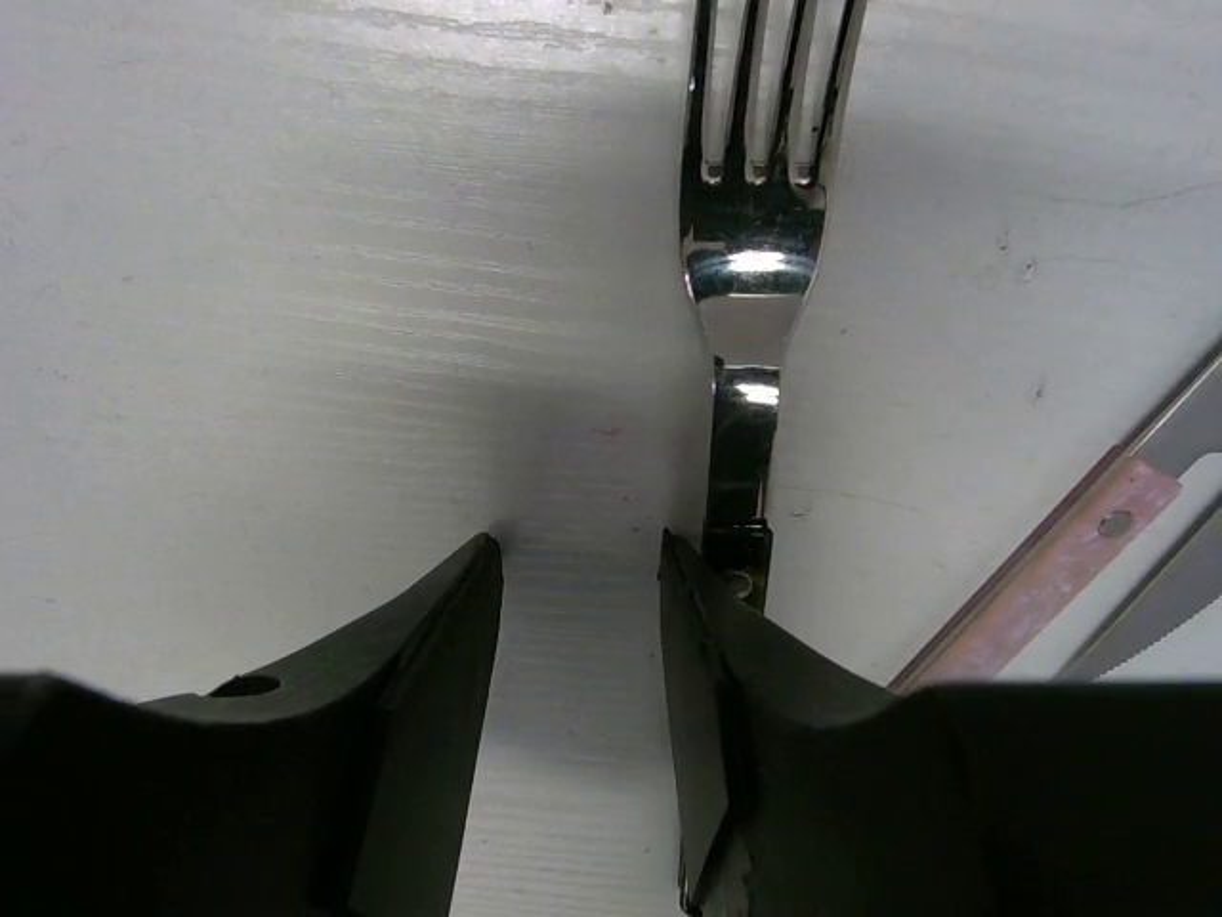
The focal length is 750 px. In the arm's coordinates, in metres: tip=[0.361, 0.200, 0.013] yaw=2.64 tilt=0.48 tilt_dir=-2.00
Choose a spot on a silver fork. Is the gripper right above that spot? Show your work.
Silver fork: pixel (770, 58)
Spot straight below the gripper: (579, 552)
Offset right in the picture ~ 0.029 m
Offset up in the picture ~ 0.087 m
Picture right, in the arm's axes = (cos(yaw), sin(yaw)) = (cos(2.64), sin(2.64)) = (-0.877, 0.481)
Picture up, in the arm's axes = (-sin(yaw), cos(yaw)) = (-0.481, -0.877)
Move = offset right * picture right + offset up * picture up = 0.029 * (-0.877, 0.481) + 0.087 * (-0.481, -0.877) = (-0.067, -0.062) m
Goal = tip + move = (0.361, 0.200) + (-0.067, -0.062) = (0.294, 0.138) m
Length of the move = sqrt((-0.067)**2 + (-0.062)**2) = 0.091 m
Lined up (within 0.02 m)? 0.091 >= 0.02, so no
